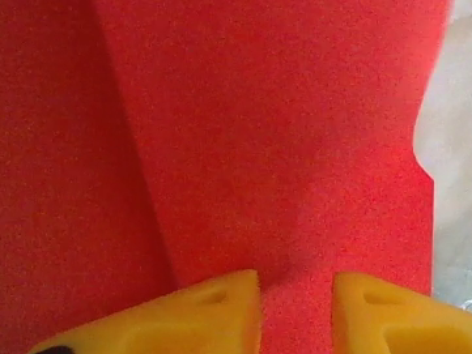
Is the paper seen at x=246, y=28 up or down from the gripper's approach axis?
up
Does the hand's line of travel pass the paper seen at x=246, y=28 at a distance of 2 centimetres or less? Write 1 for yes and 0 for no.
0
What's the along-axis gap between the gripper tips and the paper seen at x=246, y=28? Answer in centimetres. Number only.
0.8
